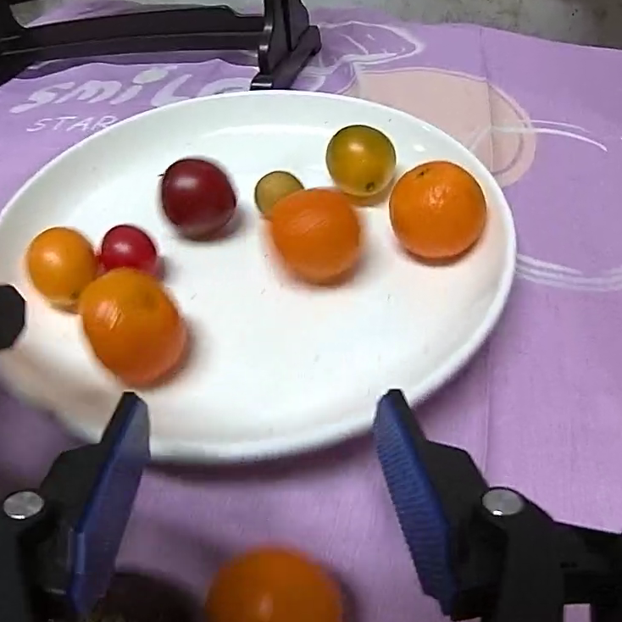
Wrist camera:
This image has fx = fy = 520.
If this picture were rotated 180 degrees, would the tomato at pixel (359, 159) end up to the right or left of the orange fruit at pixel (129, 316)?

left

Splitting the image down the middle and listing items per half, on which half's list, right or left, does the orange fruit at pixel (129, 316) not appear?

right

